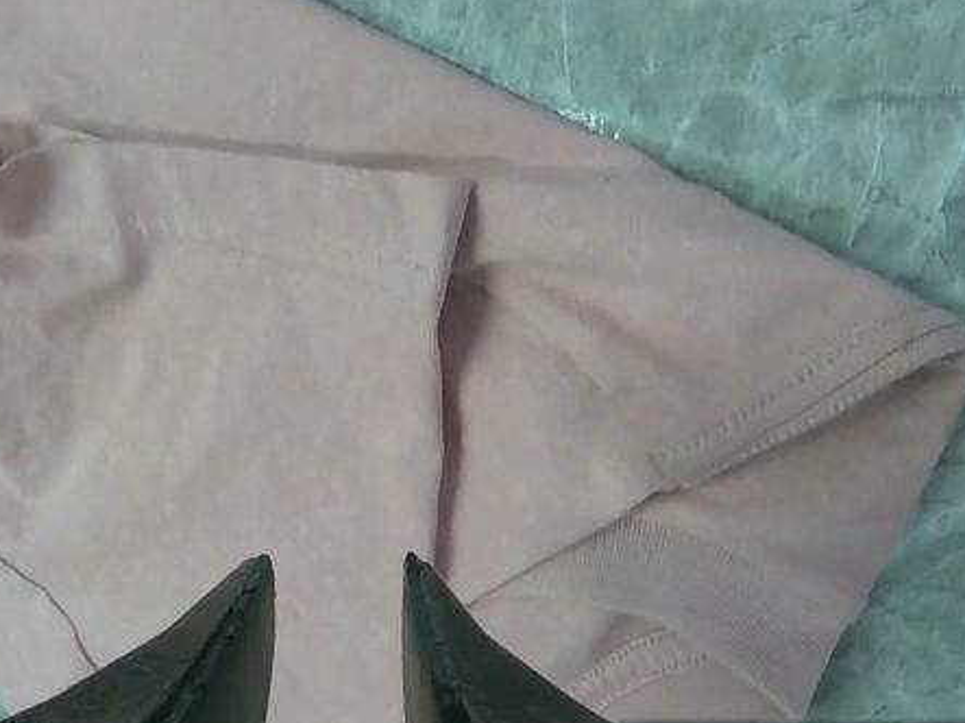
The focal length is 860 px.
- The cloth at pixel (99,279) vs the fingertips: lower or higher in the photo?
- Higher.
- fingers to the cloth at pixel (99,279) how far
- 5.7 inches.
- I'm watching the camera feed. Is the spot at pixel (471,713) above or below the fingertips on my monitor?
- Below.
